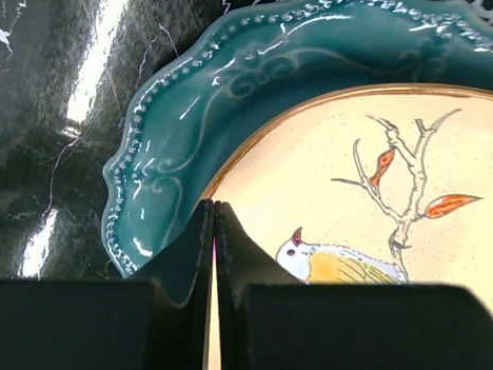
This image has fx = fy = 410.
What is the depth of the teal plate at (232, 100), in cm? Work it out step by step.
True span ≈ 15.7 cm
Opposite edges: (103, 173), (487, 23)
Apparent span = sqrt((487 - 103)^2 + (173 - 23)^2) = 412 px
Distance from the camera = focal length * true span / apparent span = 410 * 15.7 / 412 = 15.6 cm
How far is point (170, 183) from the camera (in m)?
0.178
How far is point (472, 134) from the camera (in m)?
0.159
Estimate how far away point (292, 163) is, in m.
0.168
